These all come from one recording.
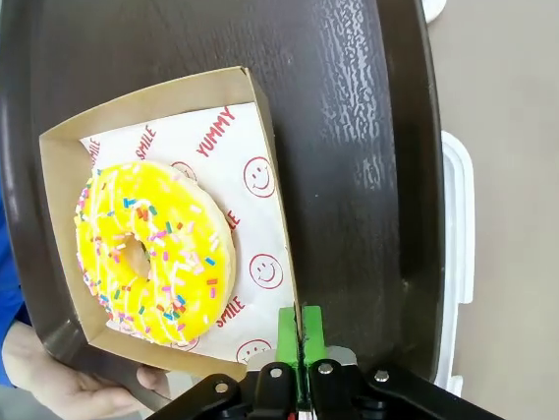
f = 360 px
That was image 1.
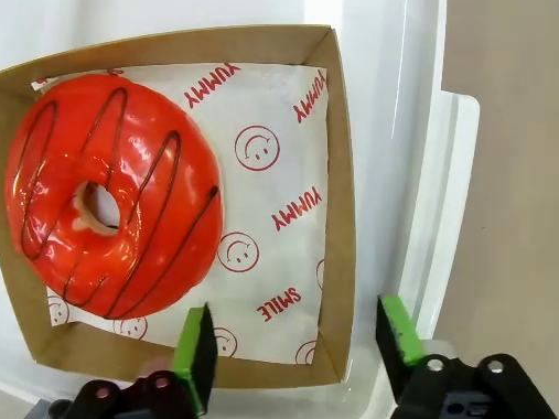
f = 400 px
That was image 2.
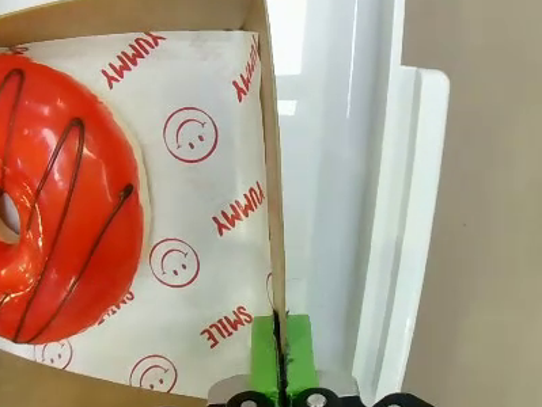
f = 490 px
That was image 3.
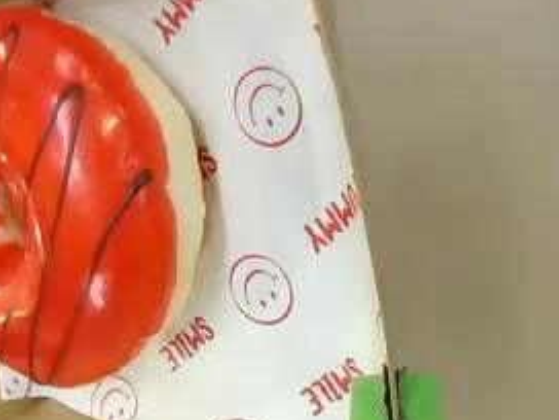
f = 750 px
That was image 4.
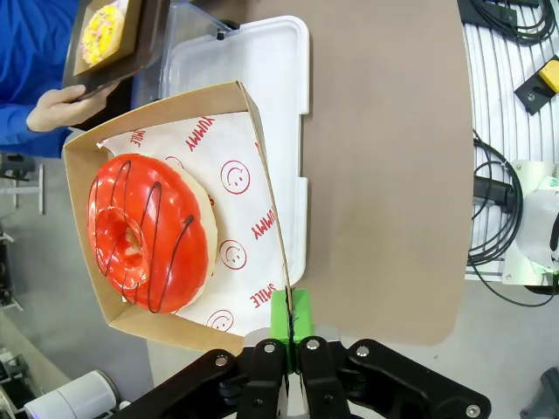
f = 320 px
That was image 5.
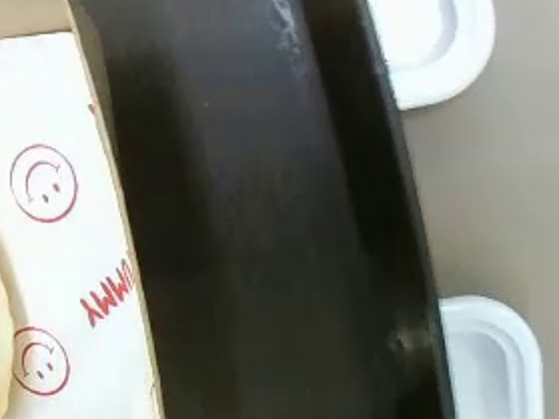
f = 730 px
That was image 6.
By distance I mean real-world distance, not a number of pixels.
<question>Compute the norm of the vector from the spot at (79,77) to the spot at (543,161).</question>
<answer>Best guess: 30.9 centimetres.</answer>
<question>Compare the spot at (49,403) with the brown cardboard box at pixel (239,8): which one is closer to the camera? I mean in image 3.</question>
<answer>The brown cardboard box at pixel (239,8) is in front.</answer>
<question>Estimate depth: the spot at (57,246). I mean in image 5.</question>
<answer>It's about 244.8 centimetres away.</answer>
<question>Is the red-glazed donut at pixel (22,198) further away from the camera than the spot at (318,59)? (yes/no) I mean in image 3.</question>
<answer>No.</answer>
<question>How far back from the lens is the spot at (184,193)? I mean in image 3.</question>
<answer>Approximately 16.4 centimetres.</answer>
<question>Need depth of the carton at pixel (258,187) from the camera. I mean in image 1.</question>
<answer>It's about 15.2 centimetres away.</answer>
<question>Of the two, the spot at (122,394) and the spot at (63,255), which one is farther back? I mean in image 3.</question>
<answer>I'd go with the spot at (122,394).</answer>
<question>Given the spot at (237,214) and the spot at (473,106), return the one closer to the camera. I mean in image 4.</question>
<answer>The spot at (237,214) is closer.</answer>
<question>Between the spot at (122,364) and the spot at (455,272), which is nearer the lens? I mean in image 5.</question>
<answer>The nearer one is the spot at (455,272).</answer>
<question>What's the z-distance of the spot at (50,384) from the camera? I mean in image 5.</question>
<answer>308.1 centimetres.</answer>
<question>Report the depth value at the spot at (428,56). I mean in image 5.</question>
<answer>Roughly 40.7 centimetres from the viewpoint.</answer>
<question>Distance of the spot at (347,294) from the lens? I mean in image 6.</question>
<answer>About 20.2 centimetres.</answer>
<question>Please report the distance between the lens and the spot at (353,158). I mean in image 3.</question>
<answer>The depth is 15.8 centimetres.</answer>
